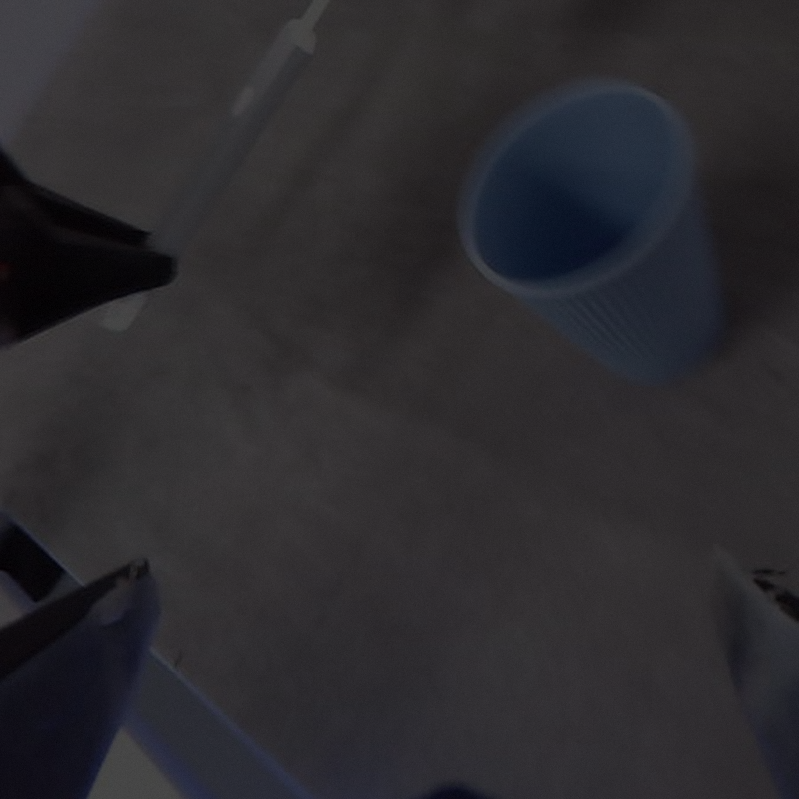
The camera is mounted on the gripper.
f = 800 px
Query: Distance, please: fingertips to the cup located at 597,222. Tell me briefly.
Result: Approximately 247 millimeters.
